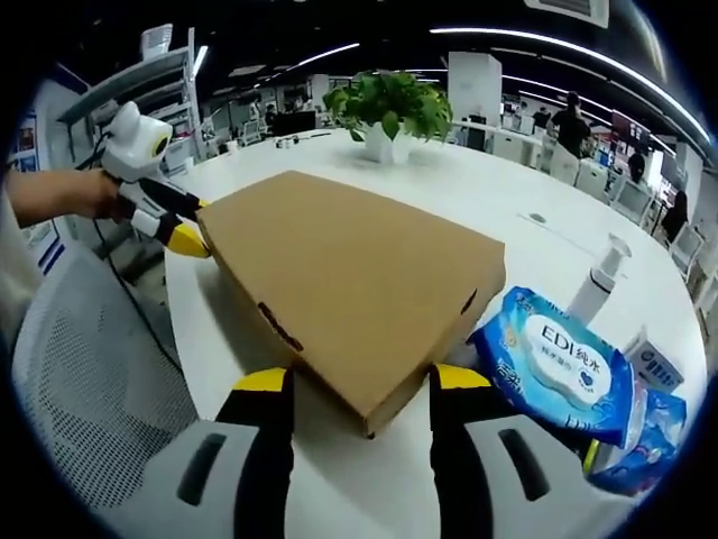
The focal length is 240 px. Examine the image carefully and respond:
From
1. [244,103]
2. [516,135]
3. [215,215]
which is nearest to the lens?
[215,215]

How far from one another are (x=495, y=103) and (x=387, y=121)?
541.1 cm

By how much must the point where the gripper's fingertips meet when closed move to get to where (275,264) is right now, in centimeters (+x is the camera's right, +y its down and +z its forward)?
(-6.3, -5.6, 1.0)

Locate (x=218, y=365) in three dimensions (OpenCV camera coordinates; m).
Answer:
(-0.134, 0.094, 0.179)

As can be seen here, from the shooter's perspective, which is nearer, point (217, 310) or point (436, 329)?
point (436, 329)

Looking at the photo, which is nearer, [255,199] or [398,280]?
[398,280]

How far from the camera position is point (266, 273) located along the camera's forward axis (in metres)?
0.13

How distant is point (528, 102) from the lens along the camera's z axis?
364.4 cm

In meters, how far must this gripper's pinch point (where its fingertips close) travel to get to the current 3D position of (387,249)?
0.07

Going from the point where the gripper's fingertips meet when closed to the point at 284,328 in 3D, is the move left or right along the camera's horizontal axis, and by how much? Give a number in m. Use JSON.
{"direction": "left", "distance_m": 0.046}

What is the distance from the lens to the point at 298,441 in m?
0.13

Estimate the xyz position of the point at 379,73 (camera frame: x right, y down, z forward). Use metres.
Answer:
(0.048, -0.479, 0.447)

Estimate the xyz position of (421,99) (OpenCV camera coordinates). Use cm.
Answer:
(15.3, -41.9, 47.6)

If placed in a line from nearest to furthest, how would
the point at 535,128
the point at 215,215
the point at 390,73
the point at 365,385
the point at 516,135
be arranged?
the point at 365,385 < the point at 215,215 < the point at 390,73 < the point at 516,135 < the point at 535,128

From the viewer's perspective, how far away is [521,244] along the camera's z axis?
0.31m

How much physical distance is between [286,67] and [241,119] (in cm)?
186.1

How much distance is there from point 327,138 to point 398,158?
64.6cm

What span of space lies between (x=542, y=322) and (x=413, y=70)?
6.60 metres

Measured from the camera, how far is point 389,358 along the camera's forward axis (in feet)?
0.29

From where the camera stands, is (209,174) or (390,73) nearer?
(390,73)

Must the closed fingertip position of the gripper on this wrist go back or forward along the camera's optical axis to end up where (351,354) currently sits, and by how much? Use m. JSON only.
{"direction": "back", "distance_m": 0.036}

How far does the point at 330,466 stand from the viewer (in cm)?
11.8

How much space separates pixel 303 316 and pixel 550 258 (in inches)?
14.40

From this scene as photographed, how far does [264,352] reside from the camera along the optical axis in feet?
0.64

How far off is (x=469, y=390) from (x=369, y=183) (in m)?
0.49

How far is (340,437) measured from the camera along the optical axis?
0.14m

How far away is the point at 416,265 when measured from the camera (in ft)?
0.43
